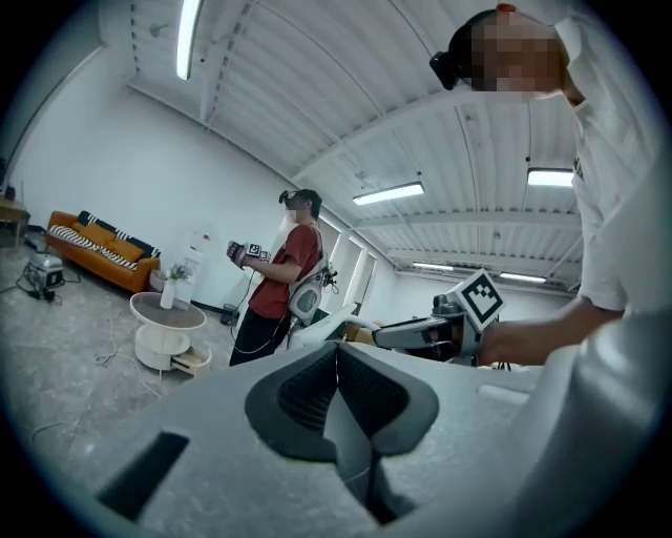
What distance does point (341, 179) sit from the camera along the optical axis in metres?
2.674

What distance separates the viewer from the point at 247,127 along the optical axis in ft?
6.266

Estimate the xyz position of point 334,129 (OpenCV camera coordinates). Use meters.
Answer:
(-0.034, -1.767, 1.719)

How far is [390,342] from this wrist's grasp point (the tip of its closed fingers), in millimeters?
121

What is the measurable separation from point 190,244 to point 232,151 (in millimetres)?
1758

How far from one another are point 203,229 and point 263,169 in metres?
1.533

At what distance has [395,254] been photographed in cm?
481.1

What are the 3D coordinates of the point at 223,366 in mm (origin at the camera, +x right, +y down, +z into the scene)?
(-1102, 993, 1180)

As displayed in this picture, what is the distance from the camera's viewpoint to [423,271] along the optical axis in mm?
4841

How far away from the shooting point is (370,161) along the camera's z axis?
2.071 meters

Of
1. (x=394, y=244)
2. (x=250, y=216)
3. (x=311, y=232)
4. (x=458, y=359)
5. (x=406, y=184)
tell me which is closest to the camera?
(x=458, y=359)

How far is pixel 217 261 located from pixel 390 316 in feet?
17.352

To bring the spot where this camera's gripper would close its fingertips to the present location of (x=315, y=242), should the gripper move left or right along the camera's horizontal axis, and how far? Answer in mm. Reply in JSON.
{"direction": "left", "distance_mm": 117}

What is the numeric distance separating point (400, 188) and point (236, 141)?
2807mm

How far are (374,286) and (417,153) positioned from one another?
12.921 feet

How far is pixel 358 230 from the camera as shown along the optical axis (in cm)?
418.7

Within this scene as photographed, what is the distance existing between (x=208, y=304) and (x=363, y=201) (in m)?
3.153

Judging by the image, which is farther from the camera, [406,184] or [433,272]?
[433,272]

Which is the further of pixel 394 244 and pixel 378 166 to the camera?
pixel 394 244

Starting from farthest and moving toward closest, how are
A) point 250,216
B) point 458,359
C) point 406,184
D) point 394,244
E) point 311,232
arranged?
1. point 394,244
2. point 250,216
3. point 406,184
4. point 311,232
5. point 458,359

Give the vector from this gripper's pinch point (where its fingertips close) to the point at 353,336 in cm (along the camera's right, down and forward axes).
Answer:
(38.6, 170.8, 349.6)

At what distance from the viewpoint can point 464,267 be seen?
152.87 inches

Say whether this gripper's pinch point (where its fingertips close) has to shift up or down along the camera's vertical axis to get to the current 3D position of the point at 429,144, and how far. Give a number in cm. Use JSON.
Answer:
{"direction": "up", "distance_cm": 146.6}

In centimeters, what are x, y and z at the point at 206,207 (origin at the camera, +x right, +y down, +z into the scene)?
(-210.6, -91.0, 205.0)

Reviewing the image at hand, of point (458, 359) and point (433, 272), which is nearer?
point (458, 359)

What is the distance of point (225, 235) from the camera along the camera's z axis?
2.315 m

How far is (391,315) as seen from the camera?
17.408 ft
